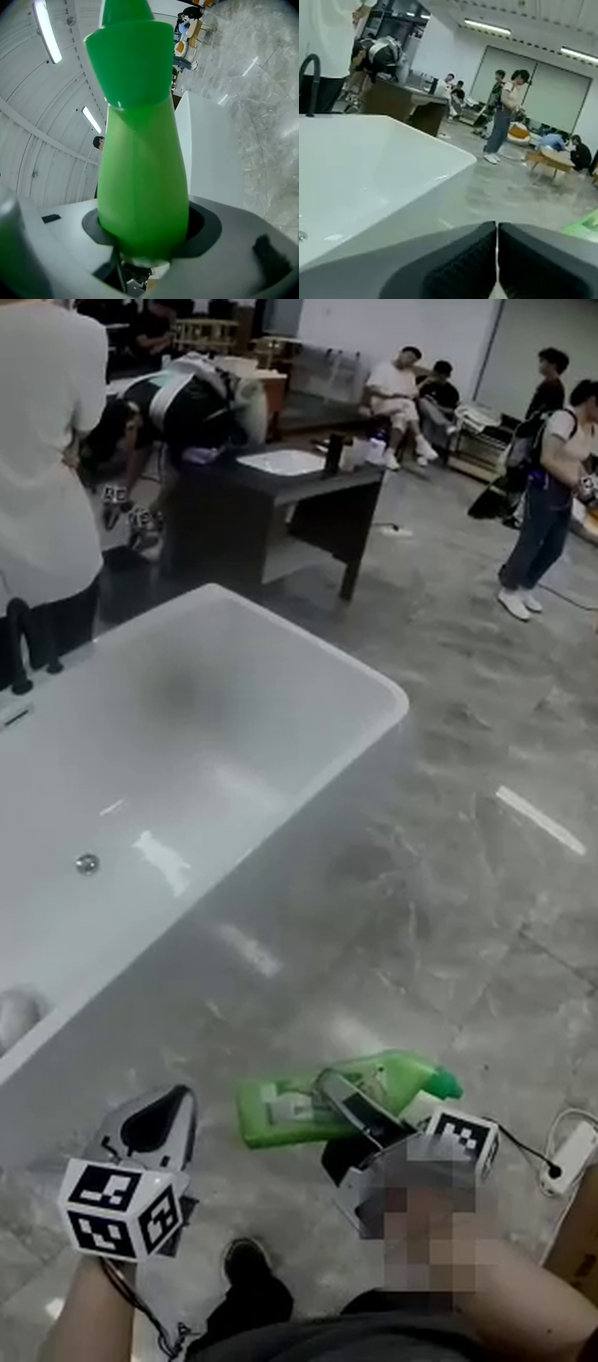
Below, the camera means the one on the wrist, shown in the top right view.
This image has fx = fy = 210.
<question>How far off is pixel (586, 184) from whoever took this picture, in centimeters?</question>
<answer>352.2 cm</answer>
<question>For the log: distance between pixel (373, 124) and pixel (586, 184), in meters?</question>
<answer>3.971 m</answer>
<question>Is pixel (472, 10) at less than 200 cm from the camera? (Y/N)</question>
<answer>N</answer>
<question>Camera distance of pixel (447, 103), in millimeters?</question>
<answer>2528 mm</answer>
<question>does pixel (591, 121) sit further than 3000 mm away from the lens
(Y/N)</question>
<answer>Y</answer>
